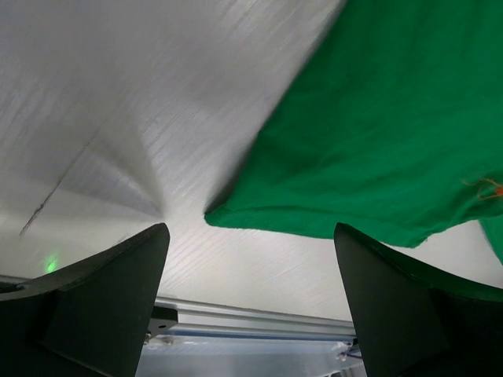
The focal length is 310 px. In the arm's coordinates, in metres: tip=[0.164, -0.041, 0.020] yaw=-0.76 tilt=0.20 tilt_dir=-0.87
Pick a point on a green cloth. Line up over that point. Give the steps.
Green cloth: at (377, 133)
Going straight down, the gripper lands at: (247, 215)
Error right in the picture: about 0.059 m
Error up in the picture: about 0.040 m
Picture right, in the arm's axes = (cos(yaw), sin(yaw)) = (cos(-0.76), sin(-0.76)) = (0.725, -0.689)
Picture up, in the arm's axes = (-sin(yaw), cos(yaw)) = (0.689, 0.725)
Move = error right * picture right + error up * picture up = 0.059 * (0.725, -0.689) + 0.040 * (0.689, 0.725) = (0.070, -0.012) m
Goal = tip + move = (0.164, -0.041) + (0.070, -0.012) = (0.234, -0.053) m
Distance to move = sqrt(0.070^2 + (-0.012)^2) = 0.071 m
Lined up to begin with (within 0.02 m)? 0.071 >= 0.02, so no
